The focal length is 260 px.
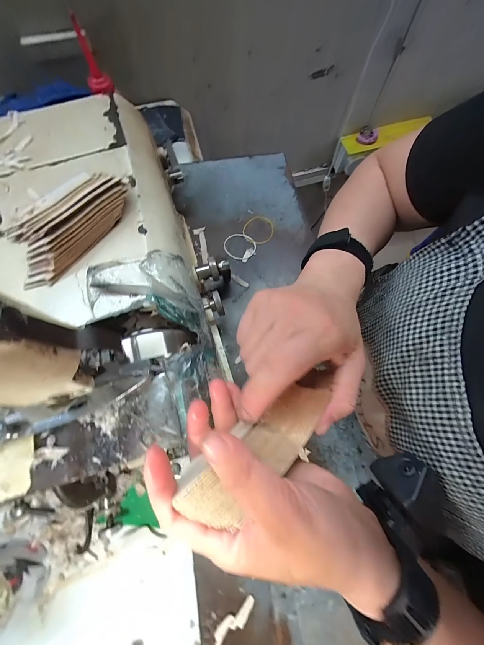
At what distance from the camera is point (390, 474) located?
17.7 centimetres

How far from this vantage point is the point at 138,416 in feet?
0.693

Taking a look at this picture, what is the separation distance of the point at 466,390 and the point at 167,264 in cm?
27.3

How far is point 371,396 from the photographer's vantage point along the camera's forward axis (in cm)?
24.9

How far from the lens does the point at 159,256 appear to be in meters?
0.273

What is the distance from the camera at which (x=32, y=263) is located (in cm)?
24.8

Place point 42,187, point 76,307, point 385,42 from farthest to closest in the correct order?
point 385,42, point 42,187, point 76,307

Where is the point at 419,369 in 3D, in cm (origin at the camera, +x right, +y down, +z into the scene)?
(13.8, 3.7, 19.8)

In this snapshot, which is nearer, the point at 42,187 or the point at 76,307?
the point at 76,307

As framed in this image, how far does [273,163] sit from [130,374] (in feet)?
1.515

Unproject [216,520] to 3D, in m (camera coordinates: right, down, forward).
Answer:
(-0.014, 0.109, 0.141)

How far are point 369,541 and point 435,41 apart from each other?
3.177 feet

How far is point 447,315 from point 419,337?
2.5cm

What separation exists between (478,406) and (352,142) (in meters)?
0.781

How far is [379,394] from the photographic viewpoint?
0.770 ft

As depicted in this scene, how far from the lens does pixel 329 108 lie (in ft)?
2.110

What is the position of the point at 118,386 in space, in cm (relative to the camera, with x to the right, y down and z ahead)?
(-10.1, 5.2, 21.0)

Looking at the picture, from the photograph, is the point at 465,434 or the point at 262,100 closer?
the point at 465,434

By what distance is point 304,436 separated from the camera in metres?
0.155

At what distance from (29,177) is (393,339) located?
43.0 cm

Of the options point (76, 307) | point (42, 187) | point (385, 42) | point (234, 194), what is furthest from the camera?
point (385, 42)

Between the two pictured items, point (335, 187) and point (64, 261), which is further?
point (335, 187)

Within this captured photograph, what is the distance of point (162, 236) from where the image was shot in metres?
0.289
